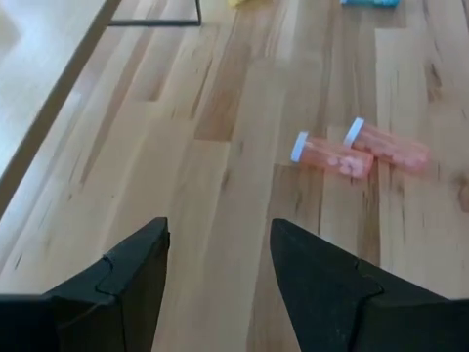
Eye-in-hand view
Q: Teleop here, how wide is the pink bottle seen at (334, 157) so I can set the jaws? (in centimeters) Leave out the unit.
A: 2.3
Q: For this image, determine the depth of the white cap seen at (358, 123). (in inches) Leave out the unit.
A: 10.5
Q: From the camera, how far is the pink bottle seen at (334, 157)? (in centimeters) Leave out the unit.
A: 27.7
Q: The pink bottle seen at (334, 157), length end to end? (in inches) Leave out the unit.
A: 2.6
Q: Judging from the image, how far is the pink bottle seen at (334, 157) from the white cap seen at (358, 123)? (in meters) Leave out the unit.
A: 0.034
